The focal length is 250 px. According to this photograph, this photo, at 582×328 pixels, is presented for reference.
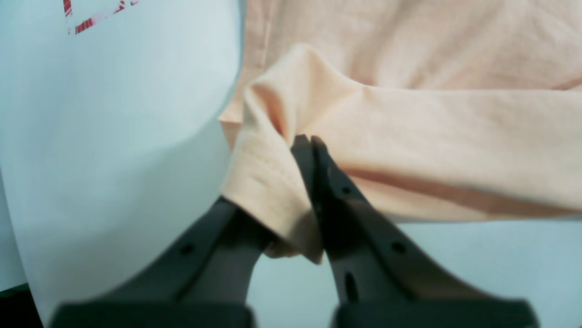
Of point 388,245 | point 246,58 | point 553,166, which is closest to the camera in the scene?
point 388,245

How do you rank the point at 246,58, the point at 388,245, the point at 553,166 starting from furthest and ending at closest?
the point at 246,58
the point at 553,166
the point at 388,245

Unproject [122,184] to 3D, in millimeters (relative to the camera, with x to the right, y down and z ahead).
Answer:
(-161, 17, 229)

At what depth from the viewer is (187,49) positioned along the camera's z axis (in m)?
0.210

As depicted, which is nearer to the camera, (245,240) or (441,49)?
(245,240)

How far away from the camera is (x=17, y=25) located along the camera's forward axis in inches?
10.22

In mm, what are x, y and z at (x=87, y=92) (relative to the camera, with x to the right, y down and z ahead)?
(-202, -72, 237)

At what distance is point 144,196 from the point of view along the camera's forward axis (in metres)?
0.223

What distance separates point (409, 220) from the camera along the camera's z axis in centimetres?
15.9

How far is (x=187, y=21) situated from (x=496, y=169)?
0.253 meters

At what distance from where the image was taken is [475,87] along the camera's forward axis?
15.1cm

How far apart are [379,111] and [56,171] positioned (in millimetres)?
316

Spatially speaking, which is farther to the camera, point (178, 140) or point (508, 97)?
point (178, 140)

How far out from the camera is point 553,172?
0.451 feet

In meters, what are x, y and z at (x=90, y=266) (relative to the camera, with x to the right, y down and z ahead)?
(-0.203, 0.099, 0.241)

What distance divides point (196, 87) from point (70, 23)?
0.163 m

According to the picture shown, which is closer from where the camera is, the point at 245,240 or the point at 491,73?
the point at 245,240

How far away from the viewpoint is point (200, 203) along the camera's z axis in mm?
210

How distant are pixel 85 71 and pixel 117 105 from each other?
2.07 inches

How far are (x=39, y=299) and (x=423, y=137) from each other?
1.328 ft

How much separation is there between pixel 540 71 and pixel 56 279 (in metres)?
0.446

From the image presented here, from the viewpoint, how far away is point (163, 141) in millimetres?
218

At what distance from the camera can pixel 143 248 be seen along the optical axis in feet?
0.737
